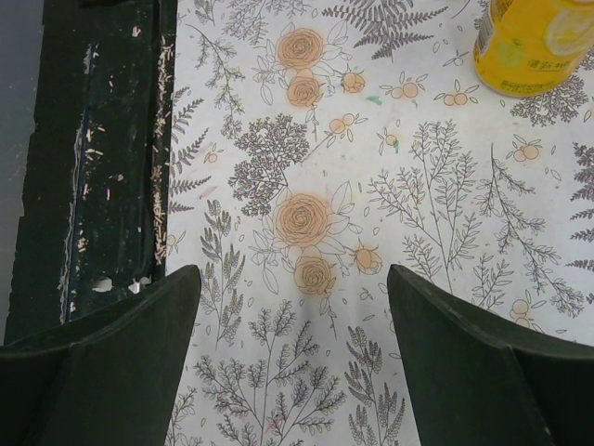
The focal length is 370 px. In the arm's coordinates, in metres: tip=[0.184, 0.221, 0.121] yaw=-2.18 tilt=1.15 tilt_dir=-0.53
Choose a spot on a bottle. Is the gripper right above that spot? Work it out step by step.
Bottle: pixel (533, 42)
Going straight down, the gripper lands at: (323, 295)
Error right in the picture ≈ 0.132 m
Error up in the picture ≈ 0.138 m
Picture right, in the arm's axes = (cos(yaw), sin(yaw)) = (cos(-2.18), sin(-2.18)) = (-0.572, -0.820)
Picture up, in the arm's axes = (-sin(yaw), cos(yaw)) = (0.820, -0.572)
Move = error right * picture right + error up * picture up = 0.132 * (-0.572, -0.820) + 0.138 * (0.820, -0.572) = (0.038, -0.187) m
New position = tip + move = (0.184, 0.221) + (0.038, -0.187) = (0.222, 0.034) m
Distance to move = sqrt(0.038^2 + (-0.187)^2) = 0.191 m
Lined up (within 0.02 m)? 0.191 >= 0.02, so no
